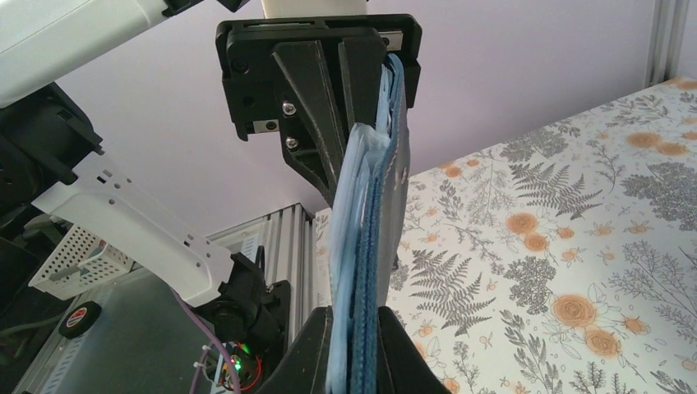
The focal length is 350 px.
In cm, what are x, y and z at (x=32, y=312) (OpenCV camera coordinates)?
(-142.5, 50.4, 156.8)

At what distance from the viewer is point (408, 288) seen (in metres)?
0.50

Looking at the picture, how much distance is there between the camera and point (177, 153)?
2.205ft

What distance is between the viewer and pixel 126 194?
353 mm

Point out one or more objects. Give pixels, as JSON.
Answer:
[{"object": "card holder", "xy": [371, 213]}]

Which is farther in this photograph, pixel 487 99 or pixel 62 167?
pixel 487 99

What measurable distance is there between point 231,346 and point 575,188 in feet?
1.83

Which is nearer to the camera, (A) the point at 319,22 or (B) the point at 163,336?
(A) the point at 319,22

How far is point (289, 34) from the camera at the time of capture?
6.12 inches

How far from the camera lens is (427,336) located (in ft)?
1.43

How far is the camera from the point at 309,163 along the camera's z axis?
0.561ft

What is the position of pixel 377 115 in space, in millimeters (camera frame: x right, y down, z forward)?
(11, -33, 138)

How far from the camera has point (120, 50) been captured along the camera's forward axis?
55.6 centimetres

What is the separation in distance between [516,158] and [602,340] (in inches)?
13.20

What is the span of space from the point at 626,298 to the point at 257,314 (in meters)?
0.44

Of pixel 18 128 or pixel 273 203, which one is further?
pixel 273 203

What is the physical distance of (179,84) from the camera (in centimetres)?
59.4

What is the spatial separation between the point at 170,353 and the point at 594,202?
0.69m
